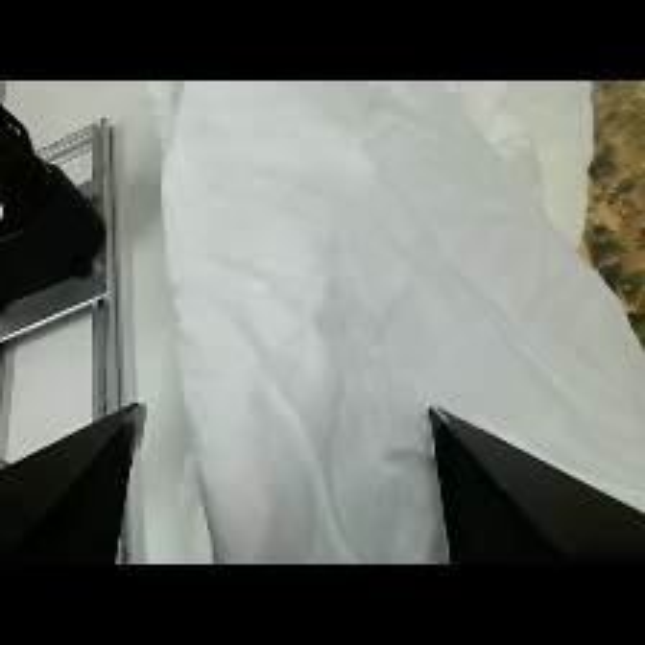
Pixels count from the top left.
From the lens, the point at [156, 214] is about 0.705 metres away.
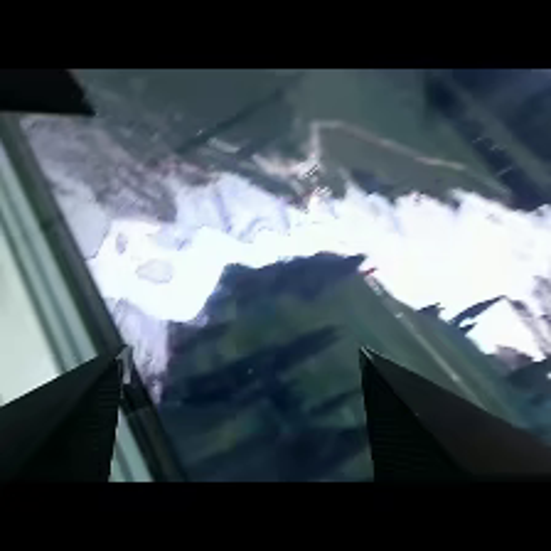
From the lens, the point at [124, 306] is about 0.608 metres away.
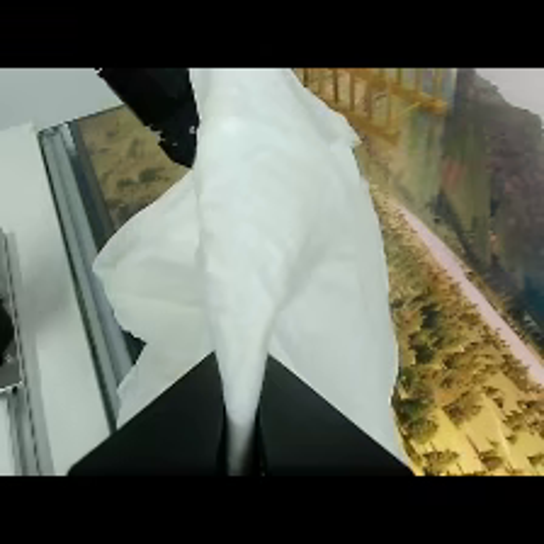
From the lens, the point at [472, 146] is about 0.868 metres away.
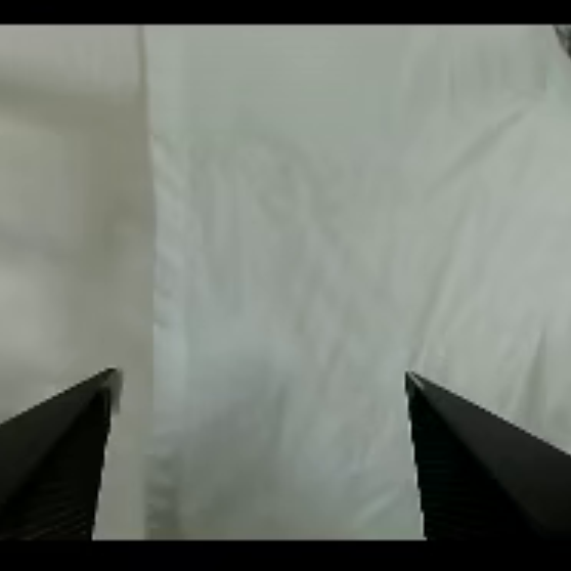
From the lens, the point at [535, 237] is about 0.306 metres away.
